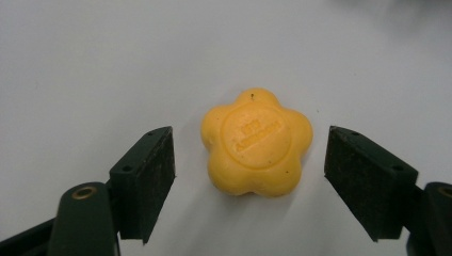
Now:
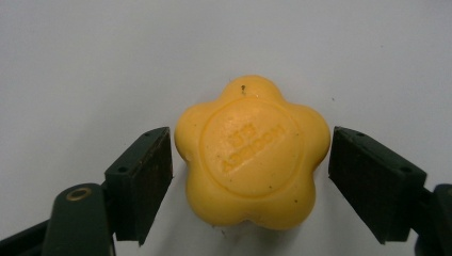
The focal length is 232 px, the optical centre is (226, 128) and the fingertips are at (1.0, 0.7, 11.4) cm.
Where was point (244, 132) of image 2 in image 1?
[252, 125]
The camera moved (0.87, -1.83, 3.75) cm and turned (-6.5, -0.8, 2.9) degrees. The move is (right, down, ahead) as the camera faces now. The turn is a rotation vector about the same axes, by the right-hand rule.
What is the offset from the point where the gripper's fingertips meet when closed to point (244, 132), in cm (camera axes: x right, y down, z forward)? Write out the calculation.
In image 1: (252, 125)
Lens distortion: small
Without the rotation = (252, 125) rotated by (6.5, 0.8, -2.9) degrees = (255, 97)
Disparity in y = 97 − 132 = -35 px
Pixels from centre = 97 − 128 = -31 px
Depth = (focal length × move down − pixels from centre × move ahead) ÷ disparity = (232 × (-1.83) − (-31) × 3.75) ÷ (-35) = (-424.56 − (-116.25)) ÷ (-35) = -308.31 ÷ (-35) = 8.8 cm
Right of the camera = (x − centre x) × depth ÷ focal length = (244 − 226) × 8.8 ÷ 232 = 0.7 cm
Down from the camera = (y − centre y) × depth ÷ focal length = (132 − 128) × 8.8 ÷ 232 = 0.2 cm
Offset = (right, down, depth) − fingertips = (0.7, 0.2, 8.8) − (1.0, 0.7, 11.4) = (-0.3, -0.5, -2.6) cm
Would the fingertips close on that exact spot? maybe
